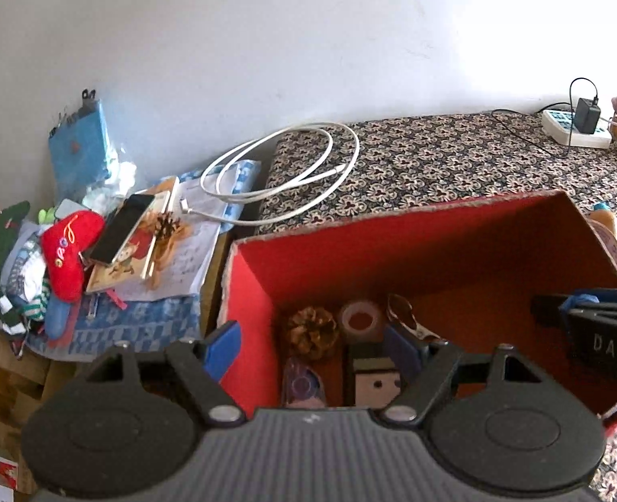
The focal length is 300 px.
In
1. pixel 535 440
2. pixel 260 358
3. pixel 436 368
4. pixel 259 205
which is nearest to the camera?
pixel 535 440

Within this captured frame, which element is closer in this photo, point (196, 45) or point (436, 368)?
point (436, 368)

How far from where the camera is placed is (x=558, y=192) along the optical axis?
187 millimetres

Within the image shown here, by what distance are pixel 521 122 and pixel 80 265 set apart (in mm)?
907

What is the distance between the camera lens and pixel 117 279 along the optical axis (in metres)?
0.40

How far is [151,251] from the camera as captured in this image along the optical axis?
0.45 m

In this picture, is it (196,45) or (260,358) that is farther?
(196,45)

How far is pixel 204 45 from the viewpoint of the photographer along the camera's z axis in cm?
44.6

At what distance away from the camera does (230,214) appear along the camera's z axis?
47.0 centimetres

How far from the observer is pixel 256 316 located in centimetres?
24.0

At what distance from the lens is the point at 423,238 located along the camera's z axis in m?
0.23

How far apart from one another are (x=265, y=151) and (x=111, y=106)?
392 mm

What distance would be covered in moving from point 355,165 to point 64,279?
550 mm

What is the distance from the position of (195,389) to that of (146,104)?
668 millimetres

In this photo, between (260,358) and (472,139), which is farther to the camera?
(472,139)

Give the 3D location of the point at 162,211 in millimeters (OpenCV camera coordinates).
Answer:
(-263, -72, 492)

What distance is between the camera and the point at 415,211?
21.0 centimetres

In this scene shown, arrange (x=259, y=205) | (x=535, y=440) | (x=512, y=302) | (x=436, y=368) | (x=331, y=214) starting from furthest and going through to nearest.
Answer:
(x=259, y=205), (x=331, y=214), (x=512, y=302), (x=436, y=368), (x=535, y=440)

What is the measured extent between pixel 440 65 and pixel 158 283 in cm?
62.6

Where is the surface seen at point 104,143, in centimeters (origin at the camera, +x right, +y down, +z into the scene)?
(-44.9, -23.4, 51.3)

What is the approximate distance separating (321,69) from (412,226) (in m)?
0.42

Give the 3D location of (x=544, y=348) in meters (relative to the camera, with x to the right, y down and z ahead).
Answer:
(0.238, 0.098, 0.220)

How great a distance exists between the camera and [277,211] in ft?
1.42
